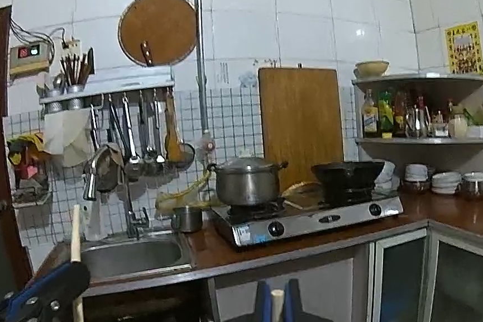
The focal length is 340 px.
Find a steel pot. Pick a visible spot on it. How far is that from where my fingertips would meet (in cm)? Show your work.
Where the fingertips would meet: at (278, 295), depth ≈ 12.9 cm
Steel pot: at (244, 182), depth ≈ 124.5 cm
Ahead = object depth - fingertip depth = 124.5 - 12.9 = 111.6 cm
Right of the fingertips ≈ -11.2 cm
Down from the fingertips ≈ -10.0 cm
Straight-line distance = sqrt(ahead^2 + right^2 + down^2) = sqrt(111.6^2 + (-11.2)^2 + (-10.0)^2) = 112.6 cm
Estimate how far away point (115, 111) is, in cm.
130.1
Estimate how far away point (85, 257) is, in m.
1.145
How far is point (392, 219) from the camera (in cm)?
136.7
